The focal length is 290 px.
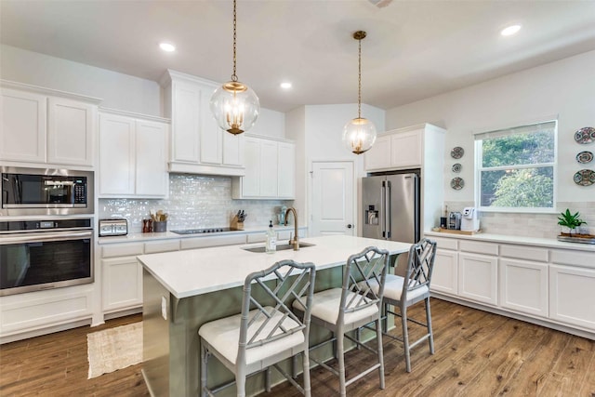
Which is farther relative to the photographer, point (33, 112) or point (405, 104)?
point (405, 104)

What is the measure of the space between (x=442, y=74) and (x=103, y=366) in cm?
477

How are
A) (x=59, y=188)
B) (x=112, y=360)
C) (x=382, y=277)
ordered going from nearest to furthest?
(x=382, y=277) < (x=112, y=360) < (x=59, y=188)

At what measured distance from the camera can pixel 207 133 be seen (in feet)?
13.3

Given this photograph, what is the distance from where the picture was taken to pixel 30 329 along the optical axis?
274 centimetres

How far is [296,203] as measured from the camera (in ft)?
16.7

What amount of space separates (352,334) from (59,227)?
297 centimetres

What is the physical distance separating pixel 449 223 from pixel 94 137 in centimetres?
456

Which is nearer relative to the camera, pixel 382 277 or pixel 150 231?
pixel 382 277

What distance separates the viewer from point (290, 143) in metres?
5.08

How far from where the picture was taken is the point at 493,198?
403 cm

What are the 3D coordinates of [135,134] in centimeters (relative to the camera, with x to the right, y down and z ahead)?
(-198, -78, 355)

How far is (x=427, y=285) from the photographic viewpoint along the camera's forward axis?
254cm

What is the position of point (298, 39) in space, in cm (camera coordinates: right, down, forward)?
(1, -161, 294)

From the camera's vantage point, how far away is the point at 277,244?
2775 millimetres

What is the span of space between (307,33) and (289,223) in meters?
2.98

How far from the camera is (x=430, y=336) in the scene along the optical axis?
8.27 ft

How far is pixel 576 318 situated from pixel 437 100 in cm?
325

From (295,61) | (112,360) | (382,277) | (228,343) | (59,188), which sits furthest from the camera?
(295,61)

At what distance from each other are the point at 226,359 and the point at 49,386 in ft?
5.50

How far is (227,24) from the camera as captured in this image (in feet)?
8.84

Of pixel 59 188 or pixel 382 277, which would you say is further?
pixel 59 188

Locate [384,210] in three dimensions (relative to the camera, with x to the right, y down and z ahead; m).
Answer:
(1.32, 0.18, 4.42)
